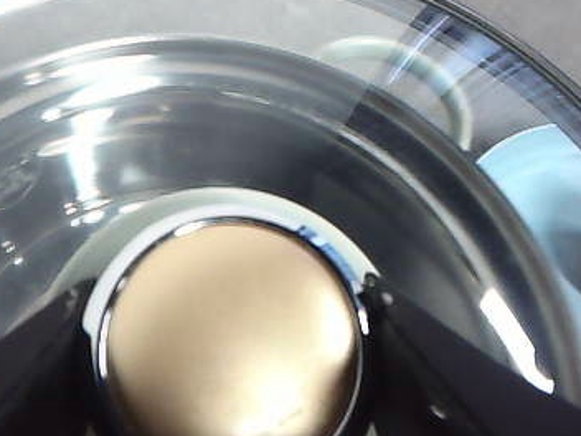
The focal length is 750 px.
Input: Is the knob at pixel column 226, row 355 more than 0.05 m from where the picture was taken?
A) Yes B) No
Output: A
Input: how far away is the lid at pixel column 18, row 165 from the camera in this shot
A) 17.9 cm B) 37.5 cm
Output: A
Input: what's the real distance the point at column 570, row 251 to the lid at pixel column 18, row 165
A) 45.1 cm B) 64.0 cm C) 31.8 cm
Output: C
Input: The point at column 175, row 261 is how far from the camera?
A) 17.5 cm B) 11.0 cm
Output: B
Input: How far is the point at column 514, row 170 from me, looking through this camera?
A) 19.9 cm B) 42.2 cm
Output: B
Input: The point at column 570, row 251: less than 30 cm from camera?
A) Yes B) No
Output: B
